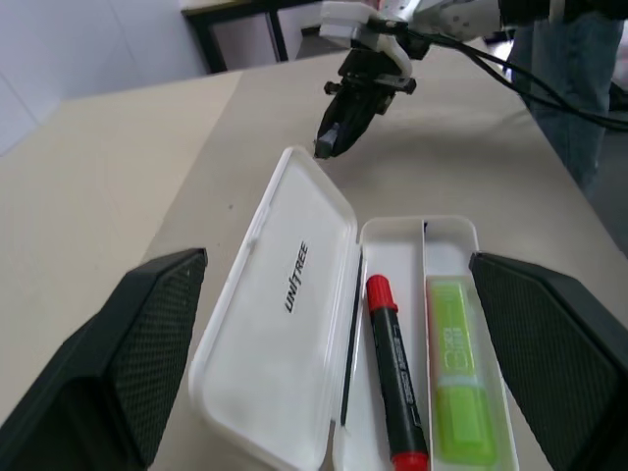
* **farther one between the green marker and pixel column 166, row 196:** pixel column 166, row 196
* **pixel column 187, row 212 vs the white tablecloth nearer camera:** not visible
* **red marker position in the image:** column 394, row 372
